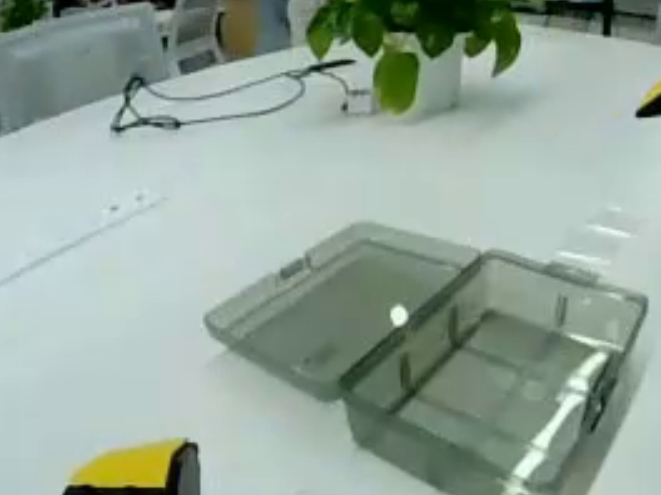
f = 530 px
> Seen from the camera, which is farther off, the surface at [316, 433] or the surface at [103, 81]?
surface at [103, 81]
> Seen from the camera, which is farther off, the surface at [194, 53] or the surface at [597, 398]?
surface at [194, 53]
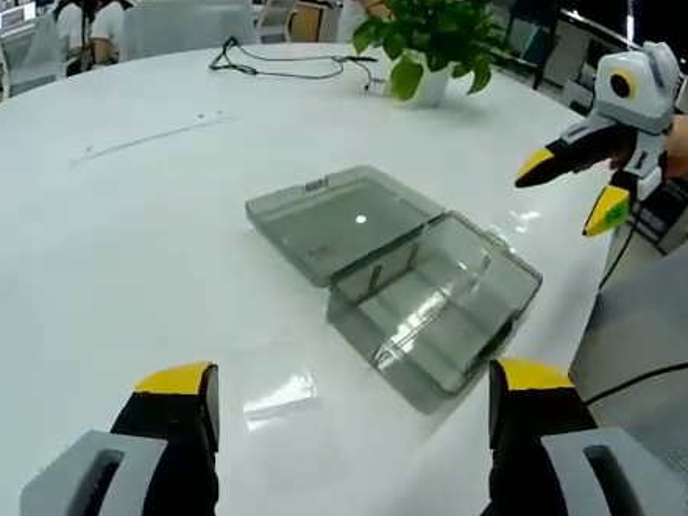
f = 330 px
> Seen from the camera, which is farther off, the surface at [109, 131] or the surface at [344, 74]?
surface at [344, 74]
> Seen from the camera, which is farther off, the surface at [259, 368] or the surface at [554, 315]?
surface at [554, 315]
